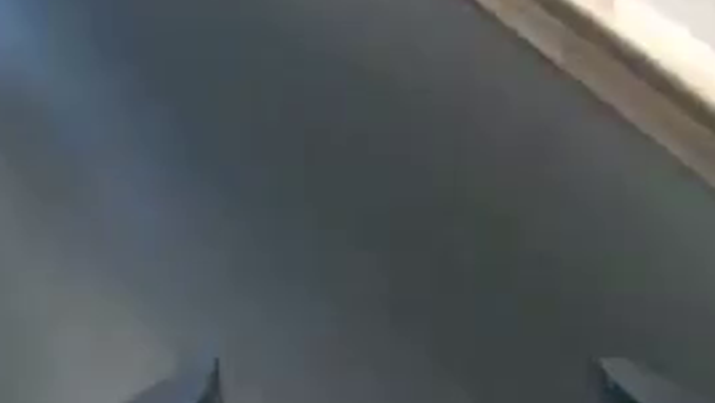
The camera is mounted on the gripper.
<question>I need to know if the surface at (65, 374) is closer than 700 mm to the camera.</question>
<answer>yes</answer>
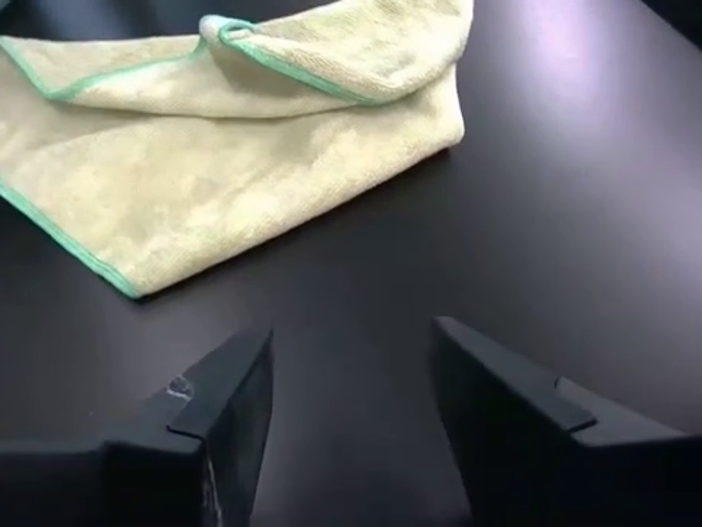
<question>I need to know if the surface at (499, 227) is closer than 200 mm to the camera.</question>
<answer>no</answer>
